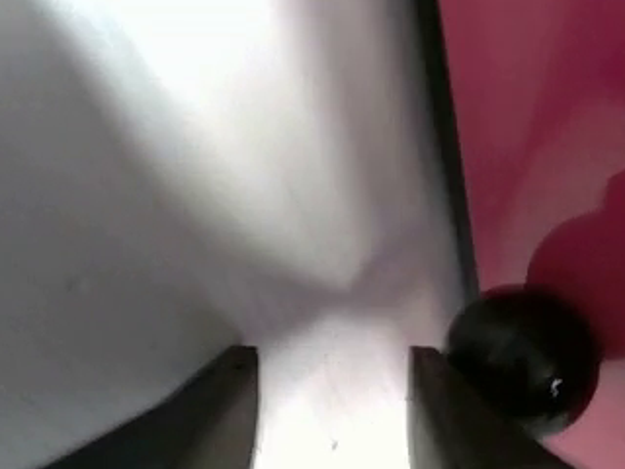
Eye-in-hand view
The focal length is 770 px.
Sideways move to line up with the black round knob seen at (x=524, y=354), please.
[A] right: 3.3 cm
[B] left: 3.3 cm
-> A
